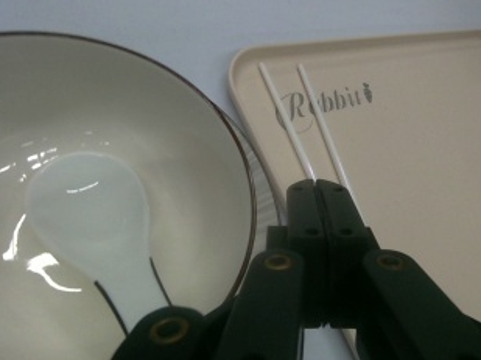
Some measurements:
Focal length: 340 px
Q1. Roughly how long would you say the spoon is?
A1. 7.4 centimetres

Q2. camera to the spoon distance pls
A2. 16.0 centimetres

Q3. How far from the white chopstick at (273, 92) is the plate at (58, 95)?
A3. 13.4 centimetres

Q4. The plate at (58, 95) and the white chopstick at (273, 92): which one is nearer to the camera?
A4. the plate

